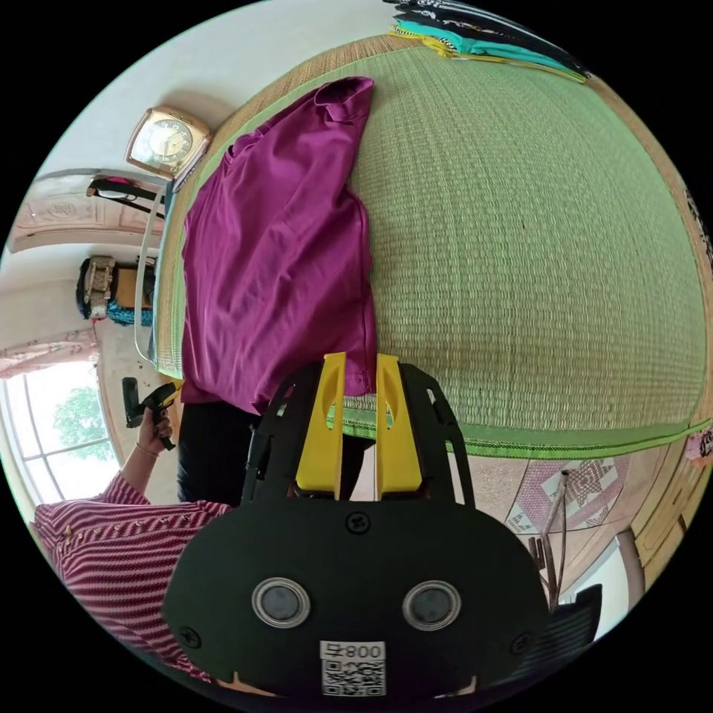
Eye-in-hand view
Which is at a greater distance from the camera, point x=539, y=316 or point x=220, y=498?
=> point x=220, y=498
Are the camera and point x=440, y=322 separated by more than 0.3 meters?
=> no
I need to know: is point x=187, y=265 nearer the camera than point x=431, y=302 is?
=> no
